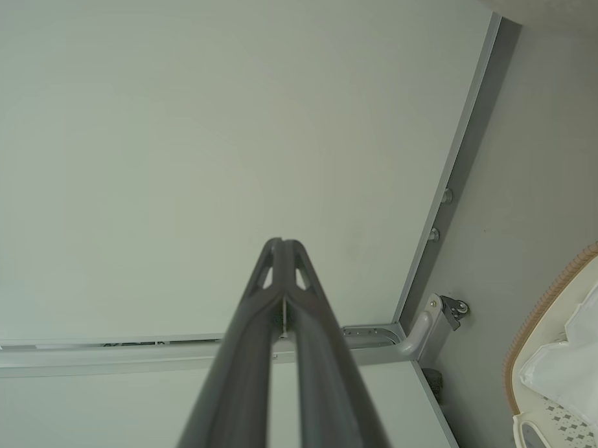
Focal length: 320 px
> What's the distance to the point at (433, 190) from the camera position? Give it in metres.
0.723 metres
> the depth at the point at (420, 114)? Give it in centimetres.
62.4 centimetres
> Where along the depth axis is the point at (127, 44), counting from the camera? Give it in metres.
0.481 metres
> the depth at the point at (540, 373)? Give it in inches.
16.9 inches
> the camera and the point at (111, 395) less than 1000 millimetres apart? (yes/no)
Yes
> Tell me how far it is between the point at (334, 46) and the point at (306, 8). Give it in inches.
2.9 inches
